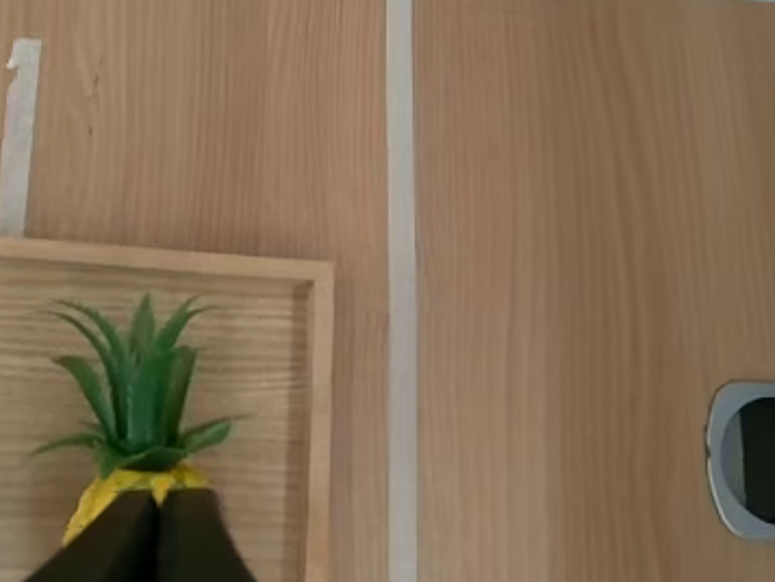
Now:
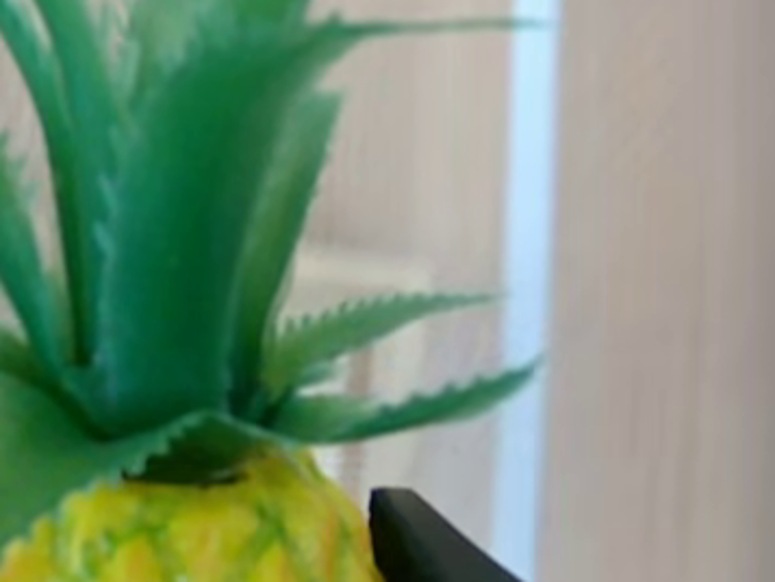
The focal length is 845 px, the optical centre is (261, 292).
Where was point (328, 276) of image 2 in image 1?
[275, 271]
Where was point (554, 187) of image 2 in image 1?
[417, 210]
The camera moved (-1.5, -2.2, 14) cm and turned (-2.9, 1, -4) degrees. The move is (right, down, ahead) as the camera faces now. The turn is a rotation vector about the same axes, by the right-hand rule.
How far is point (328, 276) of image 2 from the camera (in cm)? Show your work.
In image 1: (275, 271)
Lens distortion: small
Without the rotation = (275, 271) rotated by (2.9, -1, 4) degrees = (263, 229)
Shift in x = 263 - 328 = -65 px
Pixels from centre = 263 - 261 = 2 px
Depth = (focal length × move right - pixels from centre × move ahead) / shift = (845 × (-1.5) - 2 × 14) / (-65) = (-1267.5 - 28) / (-65) = -1295.5 / (-65) = 19.9 cm
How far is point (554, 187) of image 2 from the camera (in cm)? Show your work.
In image 1: (417, 210)
Lens distortion: small
Without the rotation = (417, 210) rotated by (2.9, -1, 4) degrees = (410, 178)
Shift in x = 410 - 554 = -144 px
Pixels from centre = 410 - 261 = 149 px
Depth = (focal length × move right - pixels from centre × move ahead) / shift = (845 × (-1.5) - 149 × 14) / (-144) = (-1267.5 - 2086) / (-144) = -3353.5 / (-144) = 23.3 cm
